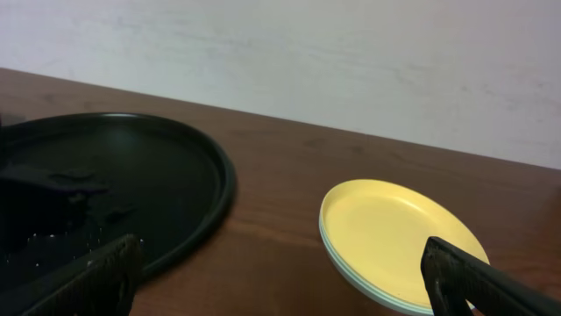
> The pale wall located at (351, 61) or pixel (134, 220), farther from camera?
the pale wall located at (351, 61)
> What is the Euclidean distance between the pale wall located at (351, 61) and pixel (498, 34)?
around 246 mm
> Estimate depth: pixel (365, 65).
around 539 mm
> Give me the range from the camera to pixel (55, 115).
around 514 mm
